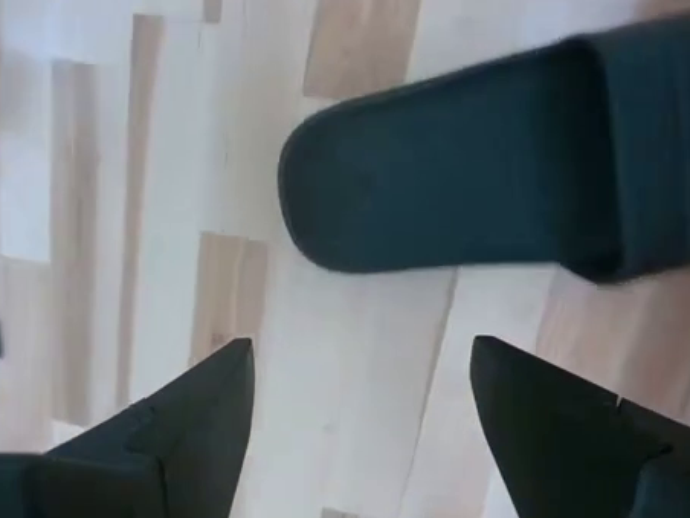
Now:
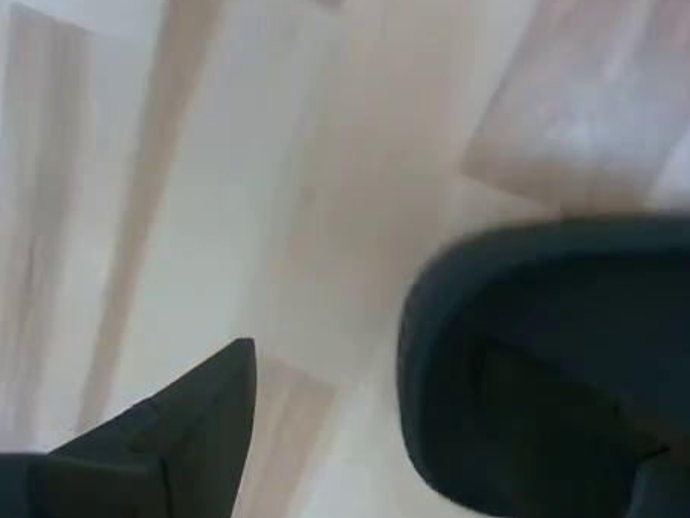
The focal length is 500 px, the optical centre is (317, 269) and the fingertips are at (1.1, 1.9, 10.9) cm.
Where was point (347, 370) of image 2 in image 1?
[270, 229]
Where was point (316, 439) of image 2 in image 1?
[264, 280]
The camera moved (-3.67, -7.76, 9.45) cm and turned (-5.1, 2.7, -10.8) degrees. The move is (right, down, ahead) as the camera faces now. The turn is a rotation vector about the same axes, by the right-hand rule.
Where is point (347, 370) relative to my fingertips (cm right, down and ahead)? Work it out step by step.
Match in image 1: (270, 229)
Lens distortion: small
With the camera's turn undone = (270, 229) rotated by (5.1, -2.7, 10.8) degrees = (258, 173)
Parallax in y = 173 − 370 = -197 px
Pixels from centre = 173 − 269 = -96 px
Depth = (focal length × move down − pixels from centre × move ahead) / parallax = (500 × (-7.76) − (-96) × 9.45) / (-197) = (-3880 − (-907.2)) / (-197) = -2972.8 / (-197) = 15.1 cm
Right of the camera = (x − centre x) × depth / focal length = (347 − 317) × 15.1 / 500 = 0.9 cm
Down from the camera = (y − centre y) × depth / focal length = (370 − 269) × 15.1 / 500 = 3.1 cm
Offset = (right, down, depth) − fingertips = (0.9, 3.1, 15.1) − (1.1, 1.9, 10.9) = (-0.2, 1.2, 4.2) cm
Between the fingers? no
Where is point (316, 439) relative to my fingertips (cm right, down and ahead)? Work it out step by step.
Match in image 1: (264, 280)
Lens distortion: small
With the camera's turn undone = (264, 280) rotated by (5.1, -2.7, 10.8) degrees = (243, 223)
Parallax in y = 223 − 439 = -216 px
Pixels from centre = 223 − 269 = -46 px
Depth = (focal length × move down − pixels from centre × move ahead) / parallax = (500 × (-7.76) − (-46) × 9.45) / (-216) = (-3880 − (-434.7)) / (-216) = -3445.3 / (-216) = 16.0 cm
Right of the camera = (x − centre x) × depth / focal length = (316 − 317) × 16.0 / 500 = 0.0 cm
Down from the camera = (y − centre y) × depth / focal length = (439 − 269) × 16.0 / 500 = 5.4 cm
Offset = (right, down, depth) − fingertips = (0.0, 5.4, 16.0) − (1.1, 1.9, 10.9) = (-1.1, 3.5, 5.1) cm
Between the fingers? no
